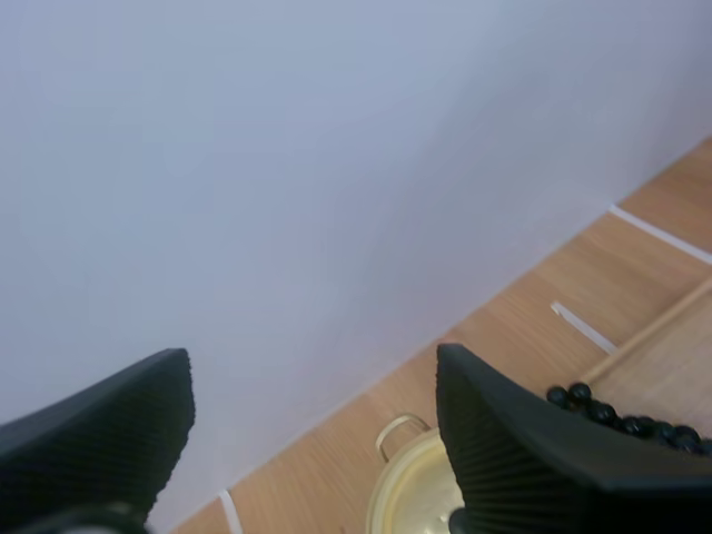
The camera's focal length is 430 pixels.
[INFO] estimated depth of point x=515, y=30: 34.7 centimetres
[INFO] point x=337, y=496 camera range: 46.5 centimetres
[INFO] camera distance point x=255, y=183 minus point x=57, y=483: 23.7 centimetres
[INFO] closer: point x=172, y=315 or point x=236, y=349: point x=172, y=315
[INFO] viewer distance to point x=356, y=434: 50.2 centimetres
